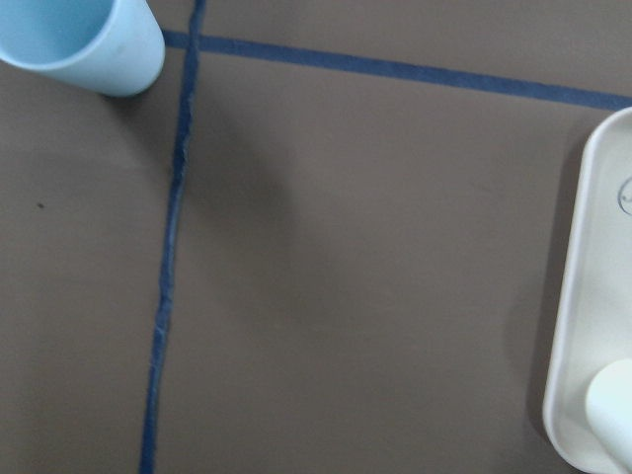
- Tell me how far it is between the surface at <355, 325> and the surface at <511, 132>. Report lengths in m. Answer in JSON.
- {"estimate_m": 0.151}
- how far away is the surface at <5, 358> from the camera in this shot
Report lengths in m. Answer in JSON.
- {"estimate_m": 0.290}
- Find the distance between the surface at <372, 442> and the surface at <567, 393>. Report lengths in m. Answer in JSON.
- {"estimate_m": 0.122}
- What's the depth to the surface at <567, 393>? Report lengths in m. Answer in JSON.
- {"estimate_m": 0.279}
- is the surface at <392, 84> further away than 0.7 metres from cam
Answer in JSON.
- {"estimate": false}
- Compute the depth of the surface at <355, 325> in camera coordinates. Report lengths in m. Answer in JSON.
- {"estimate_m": 0.284}
- Give the depth of the surface at <511, 132> relative to the camera. Report lengths in m. Answer in JSON.
- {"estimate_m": 0.279}
- In this picture, how far from the camera is the surface at <476, 392>? Report lengths in m. Answer in JSON.
- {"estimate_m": 0.282}
